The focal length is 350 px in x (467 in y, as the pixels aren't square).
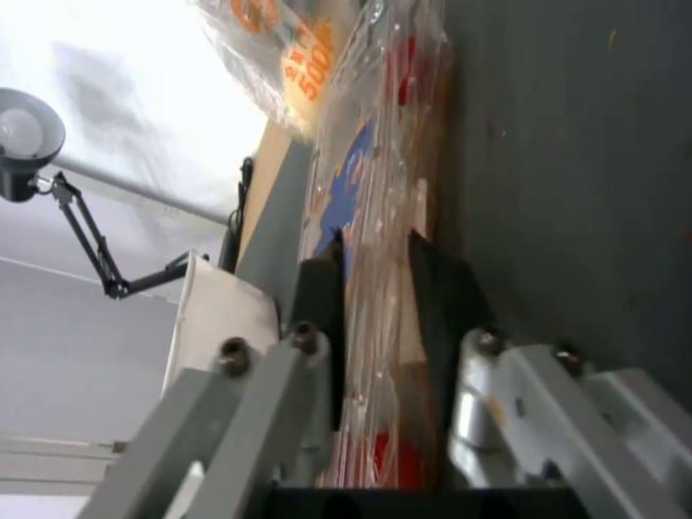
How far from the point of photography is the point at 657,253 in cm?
8.5

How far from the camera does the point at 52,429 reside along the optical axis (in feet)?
2.945

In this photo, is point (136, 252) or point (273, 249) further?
point (136, 252)

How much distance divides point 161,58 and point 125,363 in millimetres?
725

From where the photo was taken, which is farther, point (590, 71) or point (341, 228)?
point (341, 228)

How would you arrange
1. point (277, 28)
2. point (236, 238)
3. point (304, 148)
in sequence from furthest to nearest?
point (236, 238) > point (304, 148) > point (277, 28)

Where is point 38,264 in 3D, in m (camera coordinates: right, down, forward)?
(-0.948, 0.010, 1.067)

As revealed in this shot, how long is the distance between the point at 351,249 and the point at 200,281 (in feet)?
0.707

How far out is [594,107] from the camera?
10.6 centimetres

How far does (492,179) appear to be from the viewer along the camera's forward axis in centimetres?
13.7

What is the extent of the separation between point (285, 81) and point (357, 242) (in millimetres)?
173

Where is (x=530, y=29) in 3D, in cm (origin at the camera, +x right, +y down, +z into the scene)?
(6.9, -6.6, 13.3)

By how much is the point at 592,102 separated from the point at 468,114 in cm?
5.5

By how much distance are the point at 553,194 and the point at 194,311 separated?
26.7cm

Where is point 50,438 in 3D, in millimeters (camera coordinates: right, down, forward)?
(-751, 337, 880)

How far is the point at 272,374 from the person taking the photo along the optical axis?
0.073m

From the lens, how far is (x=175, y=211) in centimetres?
94.6

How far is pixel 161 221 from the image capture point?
94.7 centimetres

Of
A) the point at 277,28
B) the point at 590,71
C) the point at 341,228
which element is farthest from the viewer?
the point at 277,28

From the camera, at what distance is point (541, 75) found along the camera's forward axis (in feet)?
0.409

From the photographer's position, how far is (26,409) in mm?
895

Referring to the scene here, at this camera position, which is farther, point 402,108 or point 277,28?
point 277,28

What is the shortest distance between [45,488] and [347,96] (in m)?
1.057
